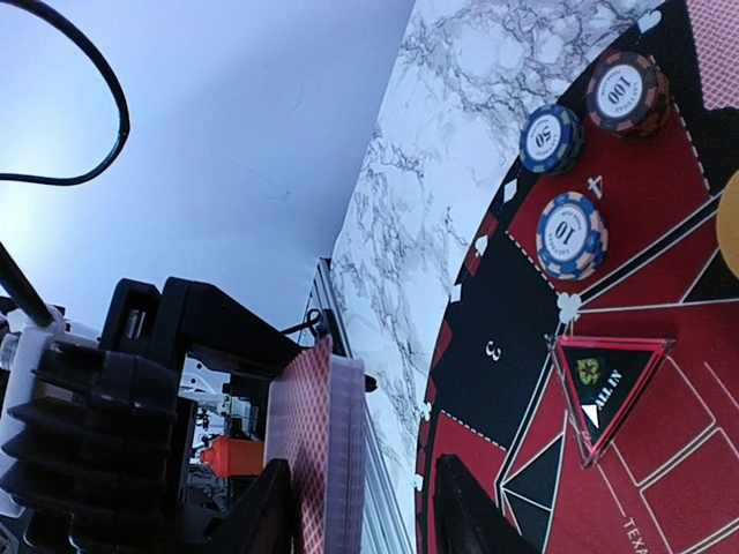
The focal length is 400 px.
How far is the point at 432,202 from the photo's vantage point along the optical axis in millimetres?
335

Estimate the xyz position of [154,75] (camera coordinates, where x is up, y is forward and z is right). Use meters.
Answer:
(0.268, 0.444, -0.278)

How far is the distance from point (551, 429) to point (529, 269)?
0.293ft

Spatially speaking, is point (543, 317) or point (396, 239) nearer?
point (543, 317)

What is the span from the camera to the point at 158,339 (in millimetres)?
118

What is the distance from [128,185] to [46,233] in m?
0.201

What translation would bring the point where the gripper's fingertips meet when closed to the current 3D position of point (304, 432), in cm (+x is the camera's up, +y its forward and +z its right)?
(0.7, 1.3, -1.7)

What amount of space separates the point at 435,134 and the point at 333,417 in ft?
1.000

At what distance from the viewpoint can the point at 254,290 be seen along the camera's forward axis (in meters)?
0.700

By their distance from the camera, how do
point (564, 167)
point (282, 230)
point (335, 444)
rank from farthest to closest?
point (282, 230), point (564, 167), point (335, 444)

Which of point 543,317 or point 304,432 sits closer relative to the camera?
point 304,432

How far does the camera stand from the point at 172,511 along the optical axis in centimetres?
12.3

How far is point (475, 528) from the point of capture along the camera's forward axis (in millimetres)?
61

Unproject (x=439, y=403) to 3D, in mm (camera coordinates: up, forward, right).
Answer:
(-95, 279, 58)

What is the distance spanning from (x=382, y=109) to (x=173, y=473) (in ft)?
1.521

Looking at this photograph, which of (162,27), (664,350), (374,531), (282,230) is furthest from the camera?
(282,230)

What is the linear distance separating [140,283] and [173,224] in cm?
52.1

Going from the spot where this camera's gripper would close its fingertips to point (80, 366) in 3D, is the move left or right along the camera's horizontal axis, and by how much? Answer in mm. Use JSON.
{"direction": "left", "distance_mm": 46}

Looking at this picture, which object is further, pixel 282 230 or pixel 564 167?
pixel 282 230

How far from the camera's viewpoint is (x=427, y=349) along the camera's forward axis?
0.311 meters

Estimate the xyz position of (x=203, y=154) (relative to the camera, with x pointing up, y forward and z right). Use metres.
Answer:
(0.174, 0.532, -0.227)

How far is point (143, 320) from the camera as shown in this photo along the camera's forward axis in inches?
4.91

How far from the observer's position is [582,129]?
0.177 meters

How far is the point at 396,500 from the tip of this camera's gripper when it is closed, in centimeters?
26.8

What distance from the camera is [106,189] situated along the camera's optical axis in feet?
1.731

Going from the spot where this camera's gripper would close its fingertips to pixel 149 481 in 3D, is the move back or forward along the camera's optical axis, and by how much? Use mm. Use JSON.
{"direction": "back", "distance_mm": 49}

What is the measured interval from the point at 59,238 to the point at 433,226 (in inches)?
24.62
